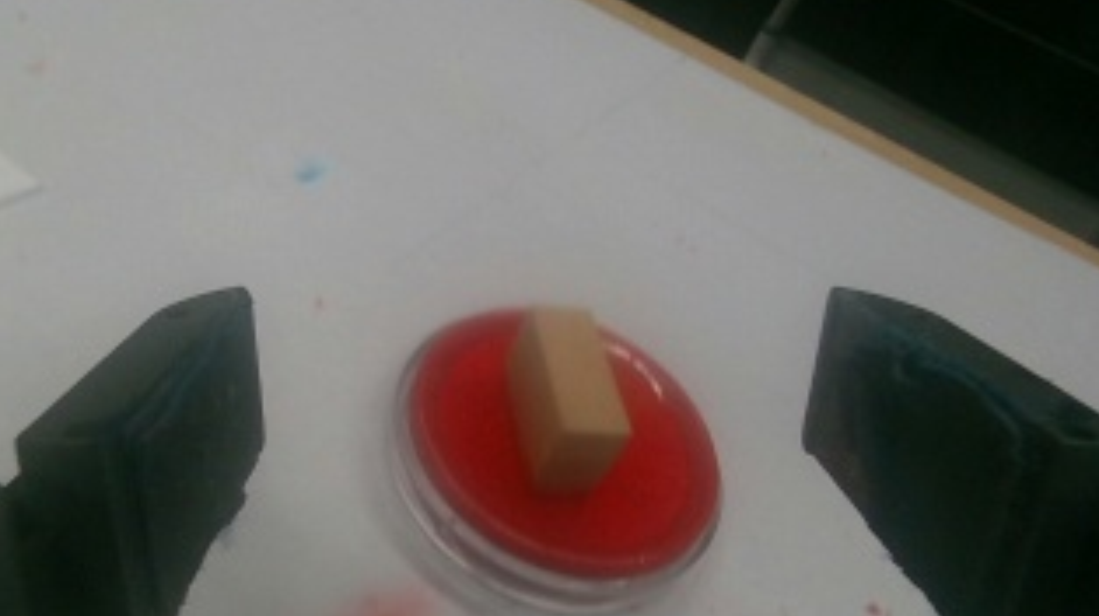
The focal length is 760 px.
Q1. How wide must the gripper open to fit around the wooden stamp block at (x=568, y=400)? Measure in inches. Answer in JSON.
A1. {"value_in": 1.0}

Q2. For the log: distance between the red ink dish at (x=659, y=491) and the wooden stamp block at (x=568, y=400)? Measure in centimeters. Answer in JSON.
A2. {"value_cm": 3.6}

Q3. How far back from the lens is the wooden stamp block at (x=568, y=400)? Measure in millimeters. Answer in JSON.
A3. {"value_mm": 154}

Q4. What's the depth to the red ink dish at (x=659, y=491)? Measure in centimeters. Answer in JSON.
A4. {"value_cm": 17.1}

